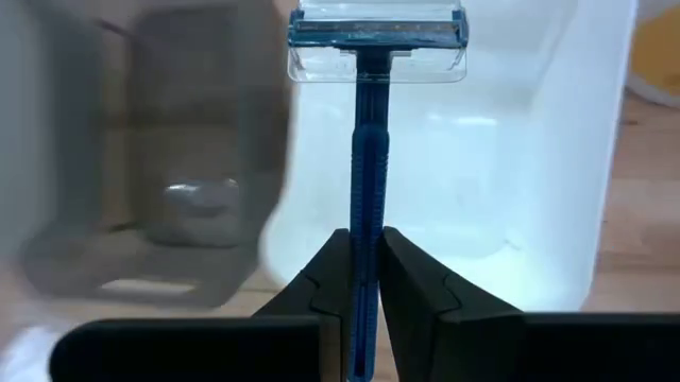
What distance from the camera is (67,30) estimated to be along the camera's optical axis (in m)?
0.23

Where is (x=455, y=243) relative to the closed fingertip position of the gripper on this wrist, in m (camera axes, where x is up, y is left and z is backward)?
(-0.015, -0.062, -0.106)

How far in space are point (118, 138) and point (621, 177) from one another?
1.091 ft

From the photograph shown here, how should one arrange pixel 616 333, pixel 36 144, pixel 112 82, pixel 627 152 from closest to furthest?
pixel 616 333 < pixel 627 152 < pixel 36 144 < pixel 112 82

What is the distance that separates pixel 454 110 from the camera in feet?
0.69

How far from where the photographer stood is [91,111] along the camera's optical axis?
9.87 inches

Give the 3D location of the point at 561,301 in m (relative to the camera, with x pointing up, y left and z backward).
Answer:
(-0.069, -0.137, -0.210)

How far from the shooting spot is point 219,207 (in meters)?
0.24

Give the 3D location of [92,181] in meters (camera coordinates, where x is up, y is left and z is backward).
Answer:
(0.006, 0.174, -0.243)

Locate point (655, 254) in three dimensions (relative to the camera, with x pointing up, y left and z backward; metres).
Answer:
(-0.037, -0.184, -0.199)

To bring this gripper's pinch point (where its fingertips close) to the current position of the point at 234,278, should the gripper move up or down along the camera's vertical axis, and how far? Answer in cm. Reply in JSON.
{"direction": "down", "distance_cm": 4.5}

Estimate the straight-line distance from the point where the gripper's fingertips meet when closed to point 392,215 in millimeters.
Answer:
115

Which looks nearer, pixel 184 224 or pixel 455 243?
pixel 455 243

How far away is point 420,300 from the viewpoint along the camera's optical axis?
6.7cm

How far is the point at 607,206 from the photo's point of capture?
204 mm

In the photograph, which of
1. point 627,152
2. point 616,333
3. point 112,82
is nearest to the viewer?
point 616,333

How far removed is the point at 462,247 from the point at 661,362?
7.24 inches

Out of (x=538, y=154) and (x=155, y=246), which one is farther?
(x=155, y=246)

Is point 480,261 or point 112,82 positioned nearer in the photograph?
point 480,261

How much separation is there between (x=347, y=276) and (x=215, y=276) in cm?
20.4

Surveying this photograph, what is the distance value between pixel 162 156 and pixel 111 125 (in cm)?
4.5

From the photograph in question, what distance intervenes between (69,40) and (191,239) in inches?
6.14

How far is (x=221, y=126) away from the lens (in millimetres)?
241

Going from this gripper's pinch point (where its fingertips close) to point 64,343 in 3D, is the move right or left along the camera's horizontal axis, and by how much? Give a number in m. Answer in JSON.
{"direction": "left", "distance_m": 0.038}

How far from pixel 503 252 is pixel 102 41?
31.0cm

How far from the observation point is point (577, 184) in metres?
0.20

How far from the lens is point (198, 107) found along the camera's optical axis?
0.797ft
